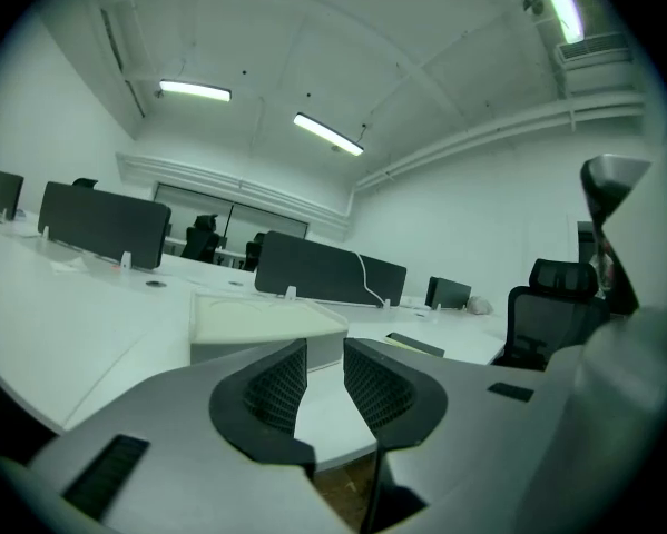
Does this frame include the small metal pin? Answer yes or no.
No.
how far away is the box from the camera in this shot
A rough figure will do.
0.2 meters.
distance from camera to the surface at (285,193)? A rough figure will do.
2.9 meters.
